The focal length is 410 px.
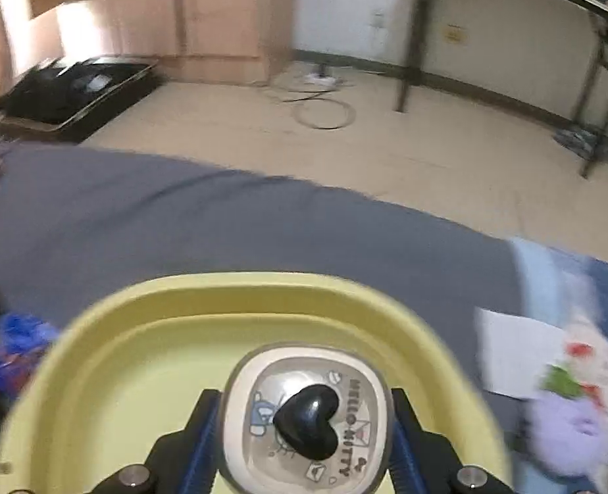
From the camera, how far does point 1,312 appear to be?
249 millimetres

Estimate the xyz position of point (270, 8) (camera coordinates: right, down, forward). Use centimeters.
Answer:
(-14.3, -108.1, 157.9)

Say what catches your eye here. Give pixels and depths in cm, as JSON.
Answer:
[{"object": "square Hello Kitty tin", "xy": [306, 428], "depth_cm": 8.9}, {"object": "yellow tray", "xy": [94, 377], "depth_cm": 21.0}]

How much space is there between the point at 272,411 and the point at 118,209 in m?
0.28

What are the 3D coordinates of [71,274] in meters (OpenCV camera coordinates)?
(-0.180, 0.016, 0.275)

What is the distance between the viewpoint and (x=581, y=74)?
5.356ft

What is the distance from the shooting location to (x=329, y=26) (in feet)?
6.36

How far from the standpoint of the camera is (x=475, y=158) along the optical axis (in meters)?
1.50

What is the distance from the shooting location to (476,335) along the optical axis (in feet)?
0.90

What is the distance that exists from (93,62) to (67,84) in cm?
20.4

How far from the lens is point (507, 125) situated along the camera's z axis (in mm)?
1774

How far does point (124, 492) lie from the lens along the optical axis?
6.2 cm

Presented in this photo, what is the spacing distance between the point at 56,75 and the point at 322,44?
137.3cm

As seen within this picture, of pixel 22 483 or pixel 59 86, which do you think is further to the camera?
pixel 59 86

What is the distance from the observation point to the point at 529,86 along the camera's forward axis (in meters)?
1.81

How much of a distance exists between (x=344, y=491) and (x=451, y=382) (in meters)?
0.16

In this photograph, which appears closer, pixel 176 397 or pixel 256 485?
pixel 256 485

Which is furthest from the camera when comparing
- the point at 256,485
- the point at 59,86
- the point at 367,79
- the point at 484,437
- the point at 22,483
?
the point at 367,79
